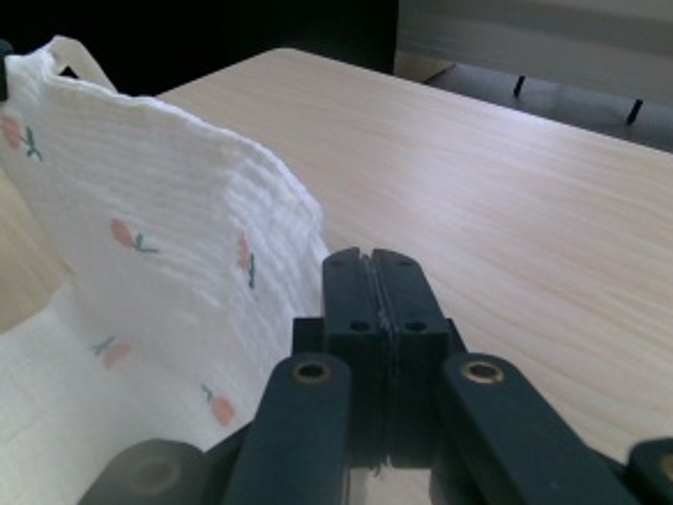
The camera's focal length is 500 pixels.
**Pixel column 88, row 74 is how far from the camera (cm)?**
22.8 centimeters

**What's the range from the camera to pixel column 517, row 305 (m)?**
0.289 meters

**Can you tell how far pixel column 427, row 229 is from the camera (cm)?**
34.9 centimeters

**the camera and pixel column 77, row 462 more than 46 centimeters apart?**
no

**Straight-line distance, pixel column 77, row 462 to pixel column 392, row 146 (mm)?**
331 millimeters

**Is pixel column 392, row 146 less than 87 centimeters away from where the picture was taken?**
yes

